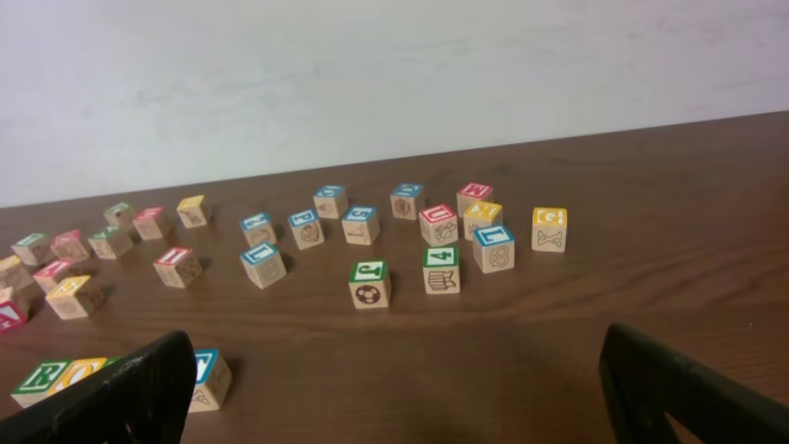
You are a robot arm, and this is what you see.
[INFO] forward reach from the fingertips to the block near (360, 220): 0.310 m
[INFO] forward reach from the fingertips to the yellow-faced cube near (75, 297): 0.245 m
[INFO] the yellow-faced cube near (75, 297) side relative to gripper (left/right): Left
